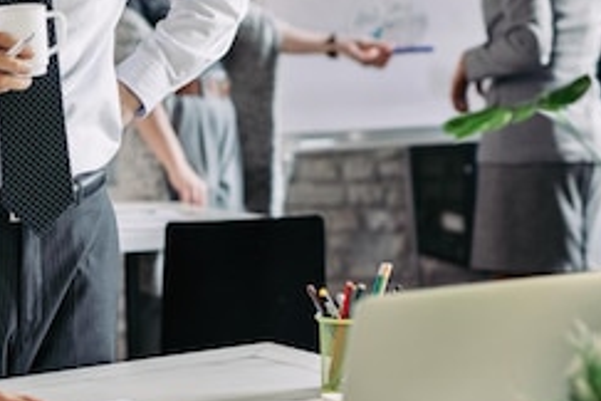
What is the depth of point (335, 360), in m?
2.416
